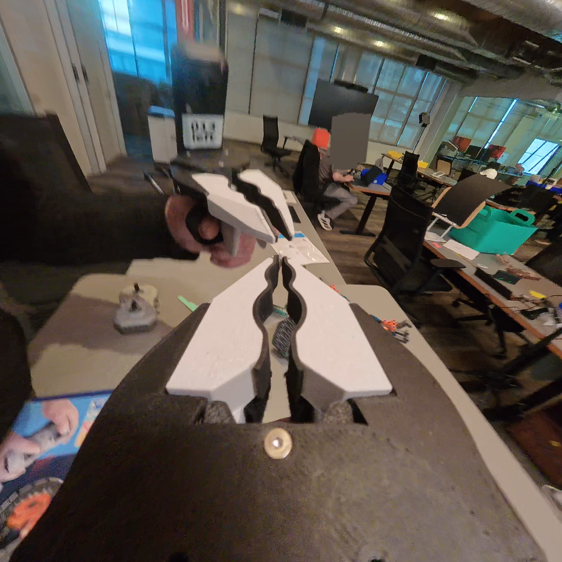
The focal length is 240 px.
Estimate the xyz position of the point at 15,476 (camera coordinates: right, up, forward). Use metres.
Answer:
(-0.245, -0.181, 0.218)

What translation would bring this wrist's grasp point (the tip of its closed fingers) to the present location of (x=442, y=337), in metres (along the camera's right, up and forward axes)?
(1.401, -0.503, 1.899)

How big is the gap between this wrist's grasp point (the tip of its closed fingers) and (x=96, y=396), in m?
0.300

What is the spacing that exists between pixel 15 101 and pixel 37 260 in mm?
3130

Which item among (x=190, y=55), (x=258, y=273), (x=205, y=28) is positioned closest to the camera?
(x=258, y=273)

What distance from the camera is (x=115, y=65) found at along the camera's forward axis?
382.9 cm

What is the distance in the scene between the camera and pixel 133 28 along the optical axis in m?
3.721

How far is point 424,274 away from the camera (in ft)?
5.708

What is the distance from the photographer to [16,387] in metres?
0.245

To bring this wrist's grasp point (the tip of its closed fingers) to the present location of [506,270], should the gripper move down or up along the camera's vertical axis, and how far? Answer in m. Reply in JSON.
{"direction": "up", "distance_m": 0.062}

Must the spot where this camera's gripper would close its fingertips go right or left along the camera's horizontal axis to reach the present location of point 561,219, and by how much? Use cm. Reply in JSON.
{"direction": "right", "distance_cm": 526.2}

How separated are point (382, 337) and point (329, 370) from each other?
24 mm

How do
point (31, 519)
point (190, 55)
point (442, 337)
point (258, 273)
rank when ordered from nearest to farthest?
point (258, 273), point (190, 55), point (31, 519), point (442, 337)

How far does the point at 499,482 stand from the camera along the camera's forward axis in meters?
0.347

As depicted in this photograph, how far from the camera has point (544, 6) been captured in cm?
260.5

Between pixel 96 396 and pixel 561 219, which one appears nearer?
pixel 96 396

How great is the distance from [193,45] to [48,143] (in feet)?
4.812

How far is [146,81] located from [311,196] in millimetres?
3768

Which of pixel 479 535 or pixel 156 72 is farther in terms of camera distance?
pixel 156 72

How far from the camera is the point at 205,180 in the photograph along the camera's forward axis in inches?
7.78

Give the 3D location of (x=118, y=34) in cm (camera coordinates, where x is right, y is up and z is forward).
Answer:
(-253.5, 385.0, 368.9)

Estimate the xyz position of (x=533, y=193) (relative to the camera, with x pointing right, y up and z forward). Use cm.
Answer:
(391.8, 136.5, 365.9)

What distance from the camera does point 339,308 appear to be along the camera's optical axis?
9.2 cm

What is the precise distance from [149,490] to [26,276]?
143.1 cm

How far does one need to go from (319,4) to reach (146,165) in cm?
438.1

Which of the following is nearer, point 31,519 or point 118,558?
point 118,558

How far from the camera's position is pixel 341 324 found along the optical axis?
0.085 m
